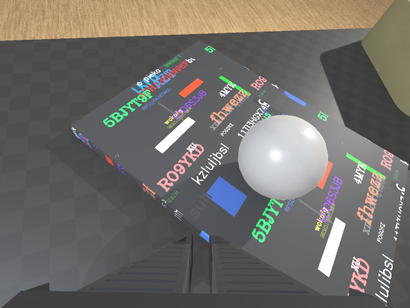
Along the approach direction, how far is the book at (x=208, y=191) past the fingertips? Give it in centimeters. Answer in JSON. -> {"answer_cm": 2.2}
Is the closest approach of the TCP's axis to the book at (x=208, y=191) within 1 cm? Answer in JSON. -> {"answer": false}
